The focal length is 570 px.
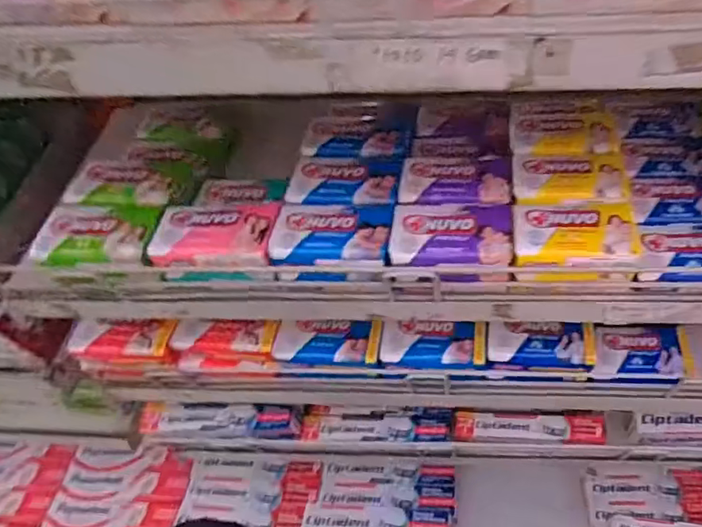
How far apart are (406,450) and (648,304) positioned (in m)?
0.337

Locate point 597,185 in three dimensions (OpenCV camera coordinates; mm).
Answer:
(177, -56, 386)

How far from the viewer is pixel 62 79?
308 millimetres

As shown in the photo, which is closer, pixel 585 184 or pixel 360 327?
pixel 585 184

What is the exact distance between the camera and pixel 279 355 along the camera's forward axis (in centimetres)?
51.1

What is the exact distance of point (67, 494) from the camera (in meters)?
0.926

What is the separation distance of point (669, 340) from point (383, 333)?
262 mm

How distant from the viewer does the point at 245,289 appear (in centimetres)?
43.4

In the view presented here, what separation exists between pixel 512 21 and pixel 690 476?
0.791m

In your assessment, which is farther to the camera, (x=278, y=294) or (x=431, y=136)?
(x=431, y=136)

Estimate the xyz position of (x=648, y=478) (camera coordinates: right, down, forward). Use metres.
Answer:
(0.450, 0.326, 0.780)

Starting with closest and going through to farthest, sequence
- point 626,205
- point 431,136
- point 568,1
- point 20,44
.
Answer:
1. point 568,1
2. point 20,44
3. point 626,205
4. point 431,136

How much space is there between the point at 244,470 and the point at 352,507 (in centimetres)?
18.8

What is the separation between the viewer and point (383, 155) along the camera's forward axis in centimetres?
44.3

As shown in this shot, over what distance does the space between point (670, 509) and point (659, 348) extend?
43.1 cm

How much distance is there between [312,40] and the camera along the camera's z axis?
10.60 inches

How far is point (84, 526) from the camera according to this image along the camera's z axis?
89.6cm

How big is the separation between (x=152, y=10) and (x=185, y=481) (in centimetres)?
78.3

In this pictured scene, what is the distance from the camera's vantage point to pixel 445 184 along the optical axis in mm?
417

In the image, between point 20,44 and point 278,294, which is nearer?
point 20,44

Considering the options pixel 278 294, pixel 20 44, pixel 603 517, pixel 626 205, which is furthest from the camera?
pixel 603 517

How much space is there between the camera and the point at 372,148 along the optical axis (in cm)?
45.1

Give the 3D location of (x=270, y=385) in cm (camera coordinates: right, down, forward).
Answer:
(-7.5, 12.0, 56.7)
